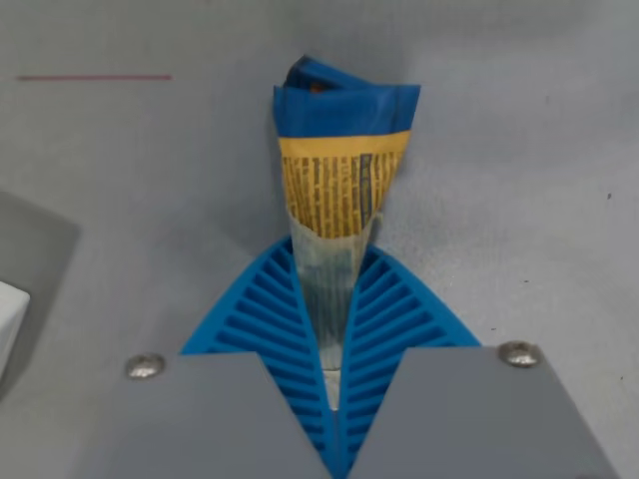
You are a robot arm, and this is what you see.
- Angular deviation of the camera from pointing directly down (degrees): 23°
